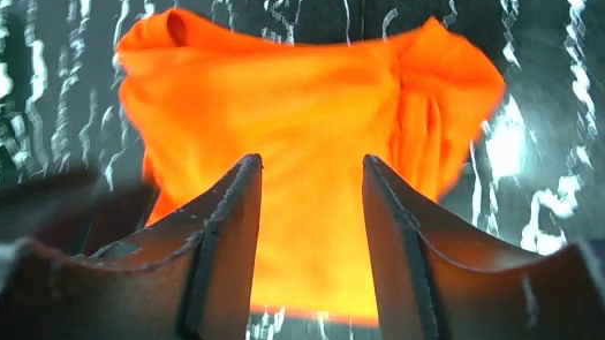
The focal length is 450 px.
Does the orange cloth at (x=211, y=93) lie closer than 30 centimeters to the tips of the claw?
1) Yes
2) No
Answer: 1
